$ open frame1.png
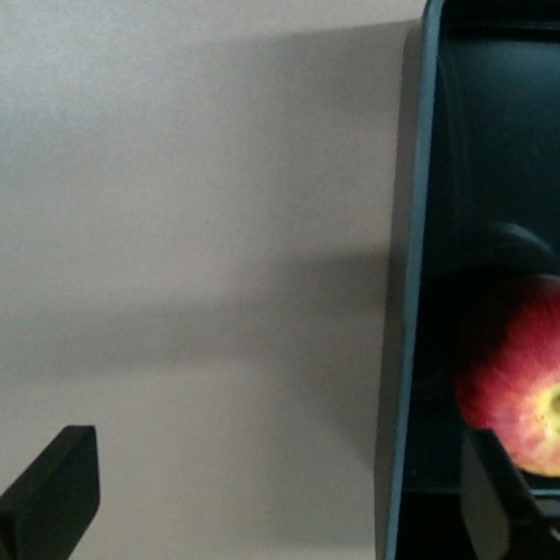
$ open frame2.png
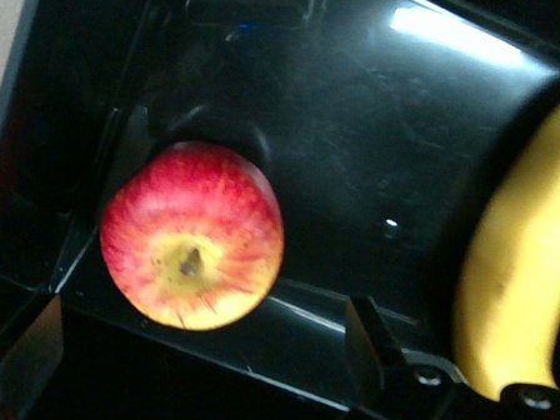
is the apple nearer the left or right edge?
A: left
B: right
A
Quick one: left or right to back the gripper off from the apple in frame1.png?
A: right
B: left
B
